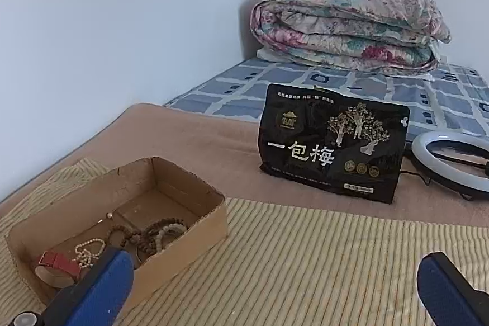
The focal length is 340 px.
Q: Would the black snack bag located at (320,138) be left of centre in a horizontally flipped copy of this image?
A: yes
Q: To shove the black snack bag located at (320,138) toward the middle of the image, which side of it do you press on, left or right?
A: right
